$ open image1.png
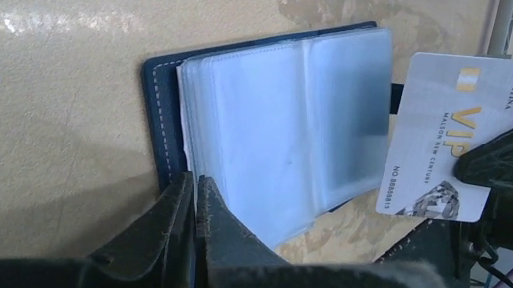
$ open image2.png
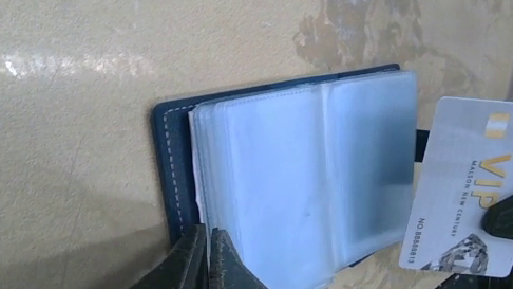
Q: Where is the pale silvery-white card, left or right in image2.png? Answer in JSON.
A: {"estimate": "right"}
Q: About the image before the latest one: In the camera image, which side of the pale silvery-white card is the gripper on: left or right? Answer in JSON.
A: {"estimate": "left"}
